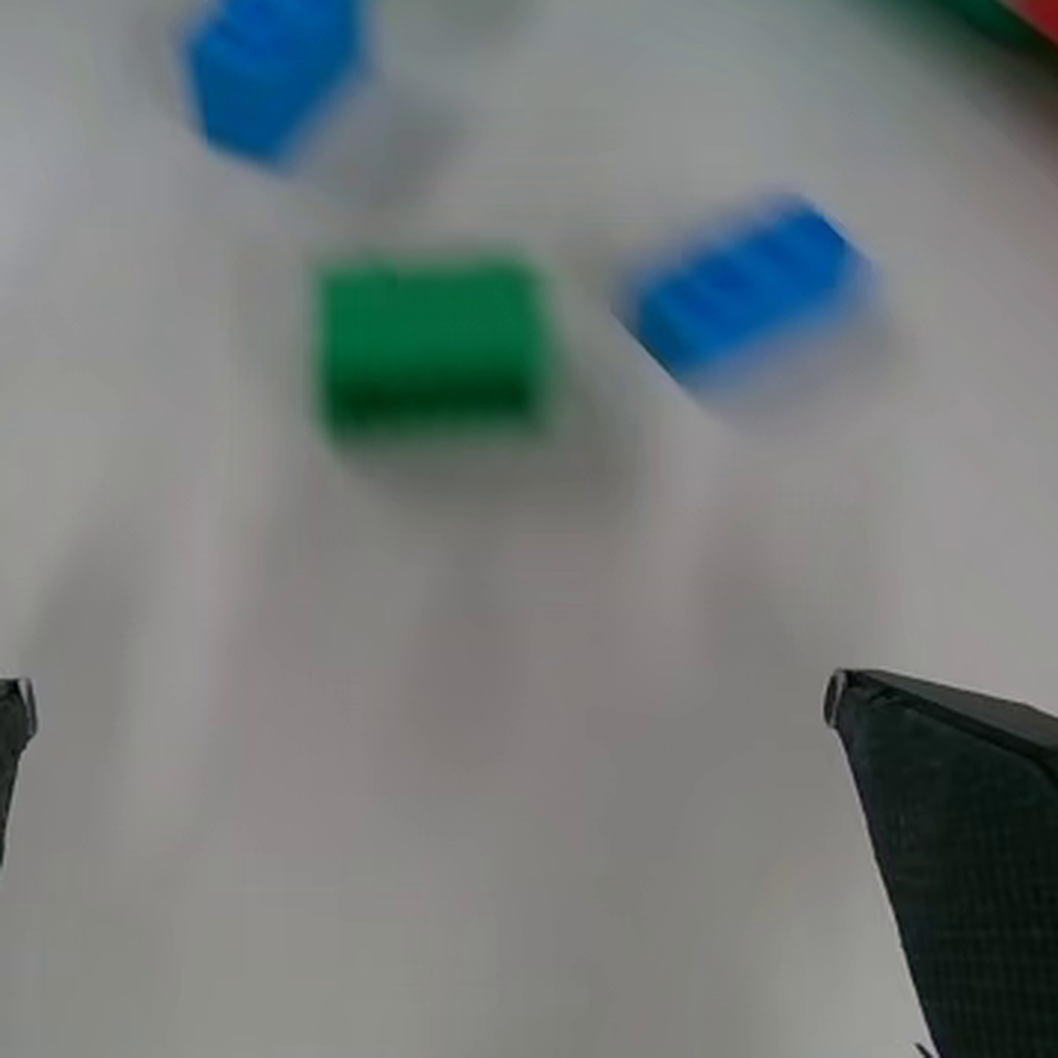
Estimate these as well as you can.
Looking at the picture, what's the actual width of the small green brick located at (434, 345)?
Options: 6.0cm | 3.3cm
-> 3.3cm
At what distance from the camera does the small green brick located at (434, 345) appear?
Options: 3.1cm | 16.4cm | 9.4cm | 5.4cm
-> 16.4cm
